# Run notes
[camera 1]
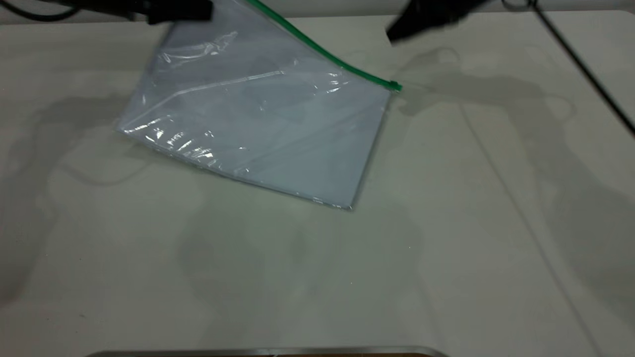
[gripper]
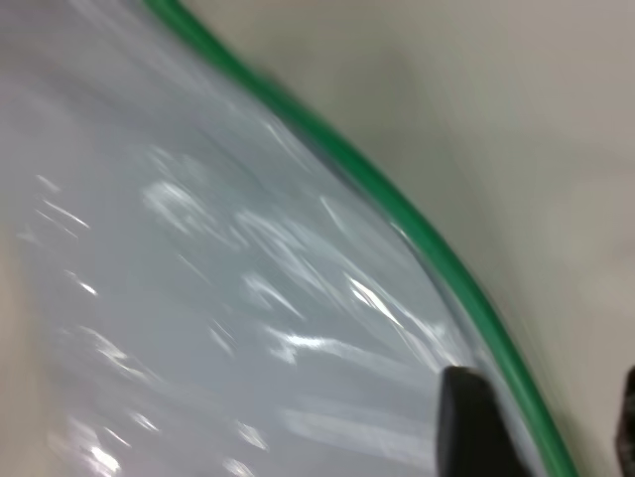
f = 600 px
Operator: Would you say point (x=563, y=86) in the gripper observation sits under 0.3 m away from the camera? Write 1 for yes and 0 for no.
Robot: 1
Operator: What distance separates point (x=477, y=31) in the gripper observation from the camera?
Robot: approx. 0.269 m
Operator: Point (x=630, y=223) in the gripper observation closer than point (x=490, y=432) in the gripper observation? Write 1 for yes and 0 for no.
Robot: 0
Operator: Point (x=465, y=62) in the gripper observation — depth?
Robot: approx. 0.268 m
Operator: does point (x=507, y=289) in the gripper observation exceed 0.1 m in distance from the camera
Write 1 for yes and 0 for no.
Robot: 1
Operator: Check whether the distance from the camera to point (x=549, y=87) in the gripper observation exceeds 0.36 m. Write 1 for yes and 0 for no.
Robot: 0
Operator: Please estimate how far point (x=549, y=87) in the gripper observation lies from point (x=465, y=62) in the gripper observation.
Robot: approx. 0.038 m
